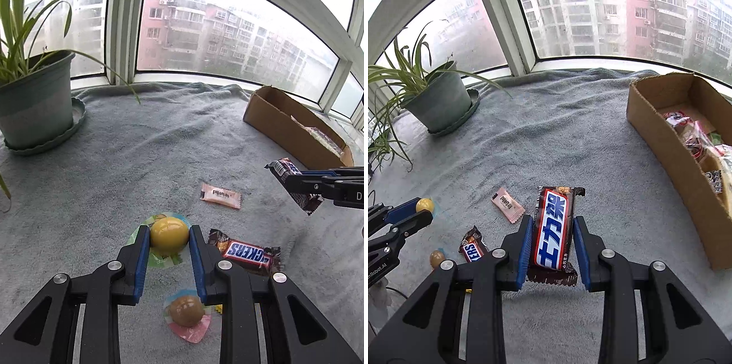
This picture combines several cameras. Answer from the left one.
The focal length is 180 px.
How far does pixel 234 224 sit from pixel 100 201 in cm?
14.3

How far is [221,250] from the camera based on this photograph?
15.6cm

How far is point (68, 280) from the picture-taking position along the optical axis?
0.059 metres

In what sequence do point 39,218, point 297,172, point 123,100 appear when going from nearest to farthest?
point 39,218, point 297,172, point 123,100

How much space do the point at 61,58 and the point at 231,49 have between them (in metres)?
0.403

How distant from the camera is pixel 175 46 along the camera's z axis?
1.095ft

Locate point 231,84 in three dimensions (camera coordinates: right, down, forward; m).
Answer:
(0.129, -0.250, 0.411)

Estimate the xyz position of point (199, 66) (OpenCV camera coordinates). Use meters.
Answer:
(0.048, -0.291, 0.391)

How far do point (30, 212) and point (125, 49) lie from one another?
0.994 feet

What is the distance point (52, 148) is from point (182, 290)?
9.23 inches

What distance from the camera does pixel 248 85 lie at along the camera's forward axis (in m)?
0.459

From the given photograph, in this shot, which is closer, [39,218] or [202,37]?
[39,218]

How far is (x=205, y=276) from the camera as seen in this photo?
7.3 centimetres

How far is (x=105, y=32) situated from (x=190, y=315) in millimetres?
448

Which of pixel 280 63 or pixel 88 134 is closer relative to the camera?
pixel 88 134

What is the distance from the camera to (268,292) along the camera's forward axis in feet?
0.207

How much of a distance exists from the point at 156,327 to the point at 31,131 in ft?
0.836

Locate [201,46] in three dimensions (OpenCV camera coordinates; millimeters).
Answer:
(53, -325, 348)

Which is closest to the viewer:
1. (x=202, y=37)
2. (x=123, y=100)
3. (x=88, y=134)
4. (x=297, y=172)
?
(x=297, y=172)

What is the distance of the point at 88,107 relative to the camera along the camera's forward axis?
272 millimetres

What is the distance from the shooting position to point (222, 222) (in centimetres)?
18.6

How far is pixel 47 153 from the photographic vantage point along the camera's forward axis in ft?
0.638

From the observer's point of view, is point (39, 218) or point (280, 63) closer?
point (39, 218)
